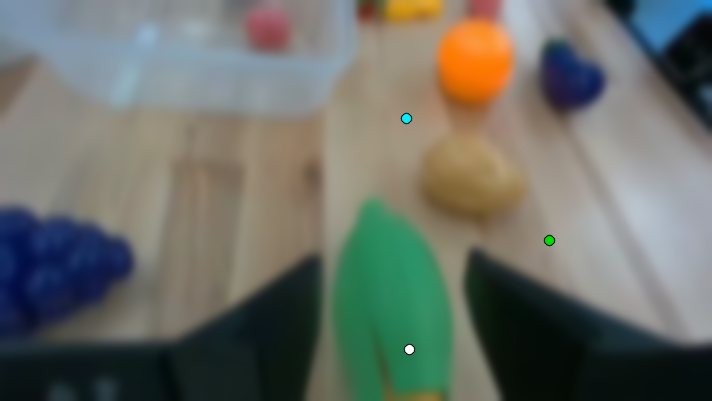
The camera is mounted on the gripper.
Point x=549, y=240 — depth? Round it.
22 cm

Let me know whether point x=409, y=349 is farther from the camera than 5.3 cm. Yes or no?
yes

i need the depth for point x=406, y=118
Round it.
26 cm

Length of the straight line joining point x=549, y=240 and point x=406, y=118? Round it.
12 cm

